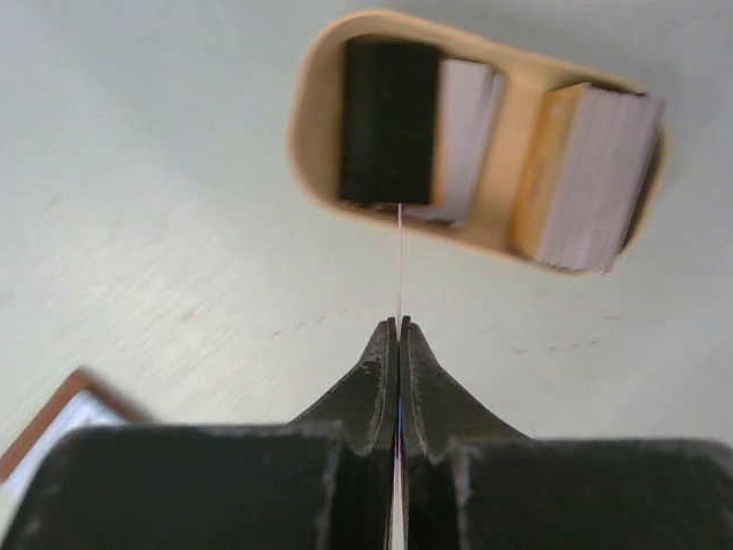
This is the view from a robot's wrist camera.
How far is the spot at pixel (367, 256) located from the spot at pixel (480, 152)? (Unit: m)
Approximately 0.090 m.
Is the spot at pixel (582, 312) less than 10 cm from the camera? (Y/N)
N
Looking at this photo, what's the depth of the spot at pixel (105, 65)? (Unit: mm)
Roughly 290 mm from the viewpoint.
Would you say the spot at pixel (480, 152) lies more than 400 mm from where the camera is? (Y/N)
N
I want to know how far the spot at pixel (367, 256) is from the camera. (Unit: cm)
Around 30.2 cm.
